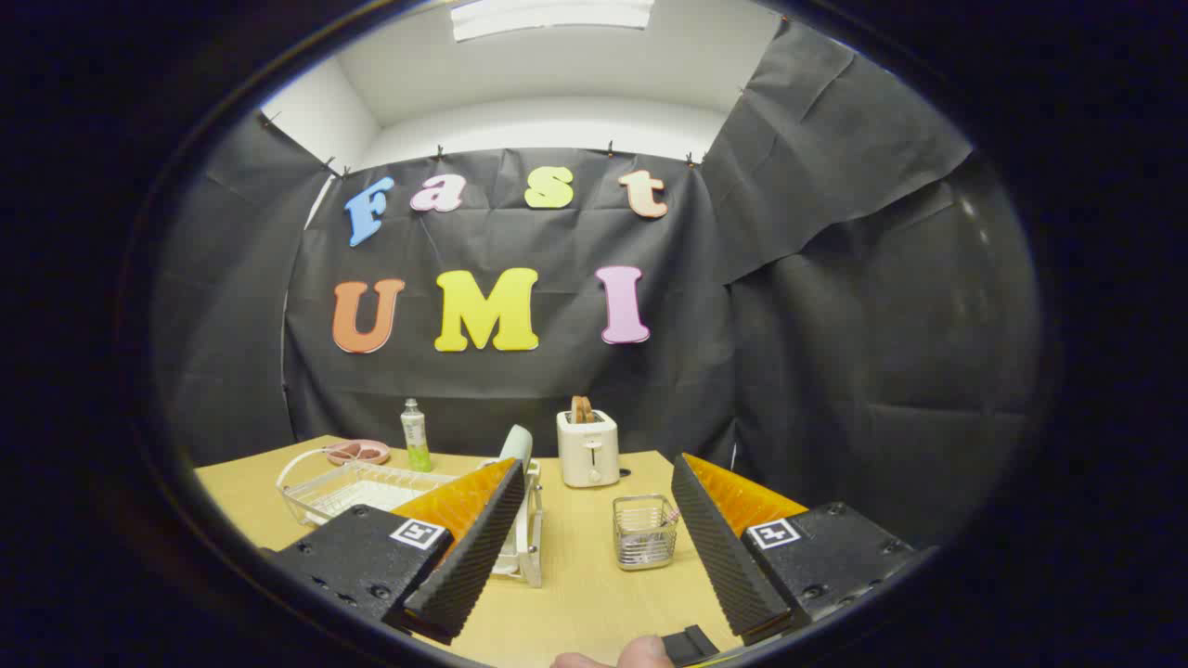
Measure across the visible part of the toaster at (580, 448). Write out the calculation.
Actual size ≈ 12.2 cm
Edges: (559, 449), (618, 447)
Size in pixels = √((618 - 559)² + (449 - 447)²) = 59 px
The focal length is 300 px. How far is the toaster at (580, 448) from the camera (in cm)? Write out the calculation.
Distance = focal length · actual size / size in pixels = 300 · 12.2 / 59 = 62.0 cm
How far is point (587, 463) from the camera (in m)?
0.574
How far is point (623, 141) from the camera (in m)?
1.175
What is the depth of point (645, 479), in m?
0.612
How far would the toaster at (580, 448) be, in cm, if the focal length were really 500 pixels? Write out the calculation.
Distance = focal length · actual size / size in pixels = 500 · 12.2 / 59 = 103.4 cm
